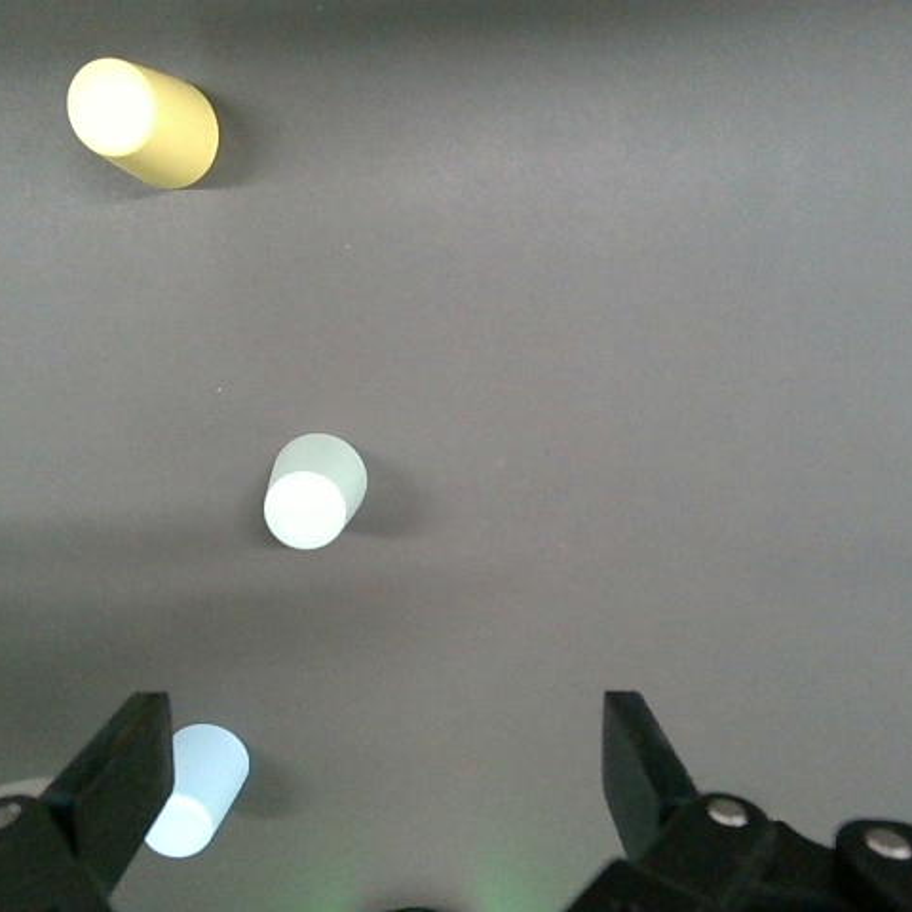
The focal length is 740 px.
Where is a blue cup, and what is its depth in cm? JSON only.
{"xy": [198, 787], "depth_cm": 57.6}
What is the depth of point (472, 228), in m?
0.548
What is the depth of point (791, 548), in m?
0.607
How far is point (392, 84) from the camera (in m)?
0.526
